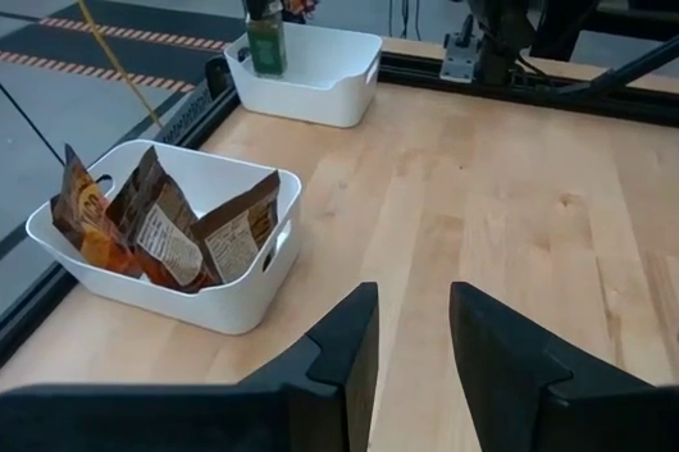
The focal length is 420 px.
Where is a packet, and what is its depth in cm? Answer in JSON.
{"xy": [81, 222], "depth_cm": 32.2}
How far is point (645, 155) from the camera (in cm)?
56.9
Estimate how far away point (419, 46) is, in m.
0.763
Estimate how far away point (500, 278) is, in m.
0.411
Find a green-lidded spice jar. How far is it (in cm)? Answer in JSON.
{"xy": [263, 23], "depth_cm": 53.9}
